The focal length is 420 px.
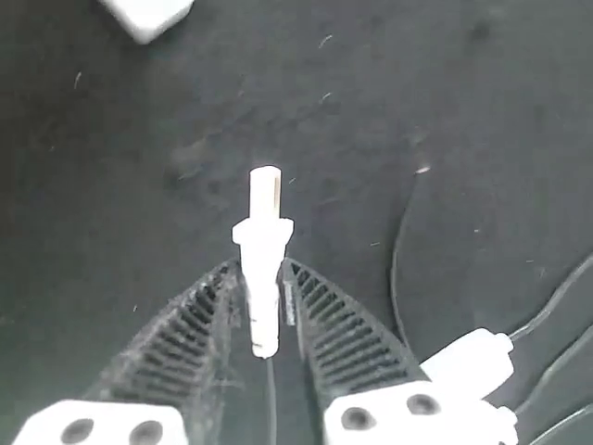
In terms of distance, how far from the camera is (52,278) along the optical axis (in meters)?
0.187

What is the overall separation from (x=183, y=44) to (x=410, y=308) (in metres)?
0.184

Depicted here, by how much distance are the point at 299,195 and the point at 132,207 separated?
81mm

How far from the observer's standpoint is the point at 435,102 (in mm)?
235

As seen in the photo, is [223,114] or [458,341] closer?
[223,114]

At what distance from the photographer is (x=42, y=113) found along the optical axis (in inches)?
7.08

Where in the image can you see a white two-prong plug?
[262, 243]

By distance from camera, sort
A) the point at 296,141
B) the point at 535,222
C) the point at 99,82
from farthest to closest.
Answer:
the point at 535,222
the point at 296,141
the point at 99,82

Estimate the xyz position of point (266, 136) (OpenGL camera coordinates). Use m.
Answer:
(-0.012, 0.039, -0.209)

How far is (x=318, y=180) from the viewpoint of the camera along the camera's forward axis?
0.219 m

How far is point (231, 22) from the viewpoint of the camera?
19.9cm

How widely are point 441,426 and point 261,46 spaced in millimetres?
181

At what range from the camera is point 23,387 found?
0.618 ft

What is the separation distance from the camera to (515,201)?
0.850 ft

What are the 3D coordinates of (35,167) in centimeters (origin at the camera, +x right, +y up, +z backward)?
(-10.9, 2.1, -18.1)

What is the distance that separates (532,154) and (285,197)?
159mm

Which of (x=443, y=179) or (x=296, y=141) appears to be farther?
(x=443, y=179)

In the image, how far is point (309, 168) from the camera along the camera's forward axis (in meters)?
0.217
